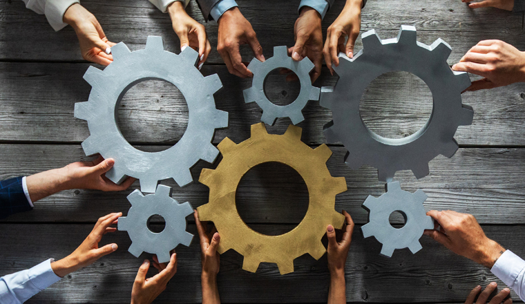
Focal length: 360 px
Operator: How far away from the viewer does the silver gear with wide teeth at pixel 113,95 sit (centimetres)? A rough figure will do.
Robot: About 73 cm.
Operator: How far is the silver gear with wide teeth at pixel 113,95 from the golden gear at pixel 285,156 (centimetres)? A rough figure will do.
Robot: About 37 cm.
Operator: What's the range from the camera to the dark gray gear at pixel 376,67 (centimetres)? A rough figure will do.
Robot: About 68 cm.
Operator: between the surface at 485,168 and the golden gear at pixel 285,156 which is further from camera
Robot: The surface at 485,168.
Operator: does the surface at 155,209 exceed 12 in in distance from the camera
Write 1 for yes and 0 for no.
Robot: 1
